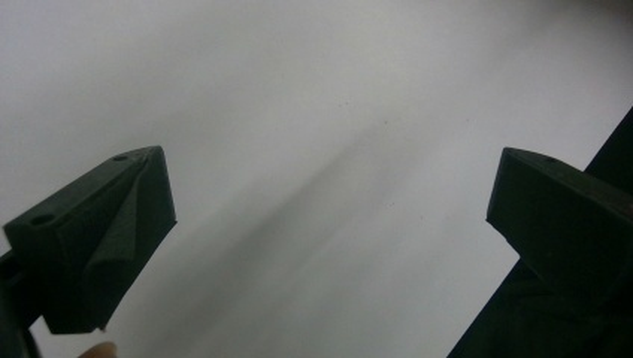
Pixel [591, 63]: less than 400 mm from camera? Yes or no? yes
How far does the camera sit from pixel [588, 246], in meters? About 0.062 m.
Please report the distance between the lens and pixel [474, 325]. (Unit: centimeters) Pixel [474, 325] sits about 15.8 cm away.
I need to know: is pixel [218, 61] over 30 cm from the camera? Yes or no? no
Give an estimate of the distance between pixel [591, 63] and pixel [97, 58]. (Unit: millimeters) Best guess: 263 mm.
